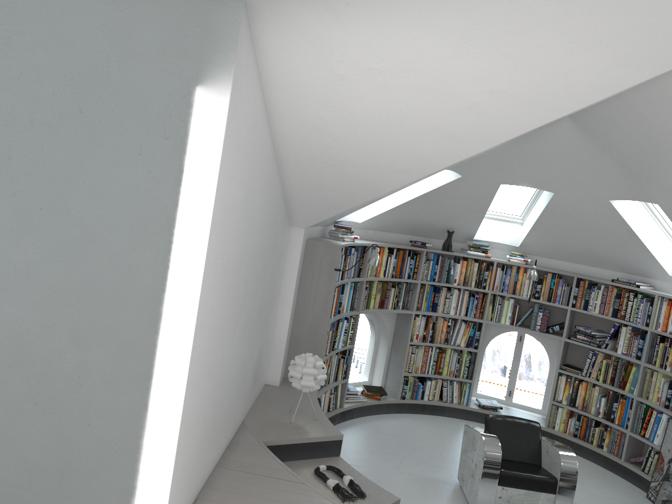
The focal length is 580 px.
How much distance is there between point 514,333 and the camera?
3132 cm

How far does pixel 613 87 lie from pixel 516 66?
1.52 ft

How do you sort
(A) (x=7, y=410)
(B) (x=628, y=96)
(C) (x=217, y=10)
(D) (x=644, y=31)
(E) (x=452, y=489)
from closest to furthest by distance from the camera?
(D) (x=644, y=31) → (C) (x=217, y=10) → (A) (x=7, y=410) → (B) (x=628, y=96) → (E) (x=452, y=489)

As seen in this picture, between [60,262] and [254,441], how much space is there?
208 cm

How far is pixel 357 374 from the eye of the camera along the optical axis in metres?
28.4

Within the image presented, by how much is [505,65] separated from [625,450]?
5.35 m

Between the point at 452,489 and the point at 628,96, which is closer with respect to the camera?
the point at 628,96

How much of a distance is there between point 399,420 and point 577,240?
2977mm

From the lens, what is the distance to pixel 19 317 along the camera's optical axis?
8.99ft

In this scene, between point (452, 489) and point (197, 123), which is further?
point (452, 489)

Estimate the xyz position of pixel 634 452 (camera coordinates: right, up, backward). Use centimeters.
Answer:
(329, -240, -640)

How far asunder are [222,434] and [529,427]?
313 cm

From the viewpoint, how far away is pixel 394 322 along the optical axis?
7.34 m

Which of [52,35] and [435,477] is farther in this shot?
[435,477]

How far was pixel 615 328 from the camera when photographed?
6579 mm

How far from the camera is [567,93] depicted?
2.79 meters

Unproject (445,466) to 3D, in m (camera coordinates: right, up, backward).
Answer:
(1.10, -2.34, -5.88)

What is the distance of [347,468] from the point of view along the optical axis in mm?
4340

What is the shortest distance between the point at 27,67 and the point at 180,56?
721mm

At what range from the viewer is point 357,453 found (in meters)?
5.83

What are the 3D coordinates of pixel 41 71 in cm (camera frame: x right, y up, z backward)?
(-135, 75, -267)

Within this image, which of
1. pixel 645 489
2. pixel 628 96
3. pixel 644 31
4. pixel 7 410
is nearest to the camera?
pixel 644 31

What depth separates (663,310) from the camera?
20.3ft
